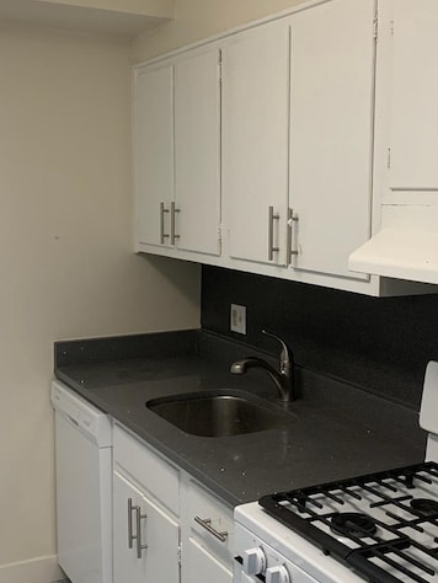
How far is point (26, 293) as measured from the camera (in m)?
3.21

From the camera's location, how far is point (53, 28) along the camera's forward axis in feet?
10.3

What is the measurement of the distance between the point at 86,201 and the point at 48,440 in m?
0.97

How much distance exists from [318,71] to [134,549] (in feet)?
5.03

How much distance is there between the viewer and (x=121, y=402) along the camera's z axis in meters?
2.71

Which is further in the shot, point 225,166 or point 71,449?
point 71,449

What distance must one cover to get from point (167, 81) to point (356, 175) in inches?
48.2

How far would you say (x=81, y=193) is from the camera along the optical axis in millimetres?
3248

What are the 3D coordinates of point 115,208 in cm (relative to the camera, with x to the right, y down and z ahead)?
(-42, -34, 332)

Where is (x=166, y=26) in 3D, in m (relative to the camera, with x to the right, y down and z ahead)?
(-0.19, -0.99, 3.01)

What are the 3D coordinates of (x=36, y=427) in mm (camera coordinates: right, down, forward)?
(-721, 539, 3285)

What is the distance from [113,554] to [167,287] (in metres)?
1.16

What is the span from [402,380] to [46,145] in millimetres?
1696

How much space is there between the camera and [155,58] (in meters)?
3.05

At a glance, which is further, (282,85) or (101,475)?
(101,475)

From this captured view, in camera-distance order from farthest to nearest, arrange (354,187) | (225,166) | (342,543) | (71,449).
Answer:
(71,449), (225,166), (354,187), (342,543)

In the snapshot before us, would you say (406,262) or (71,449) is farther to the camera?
(71,449)

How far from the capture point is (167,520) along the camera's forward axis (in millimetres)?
2300

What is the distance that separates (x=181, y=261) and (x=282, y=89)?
1.40 metres

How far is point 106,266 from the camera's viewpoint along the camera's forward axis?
131 inches

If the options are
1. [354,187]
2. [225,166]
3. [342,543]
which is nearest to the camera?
[342,543]

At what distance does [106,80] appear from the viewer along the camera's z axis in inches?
128

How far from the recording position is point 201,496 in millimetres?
2084
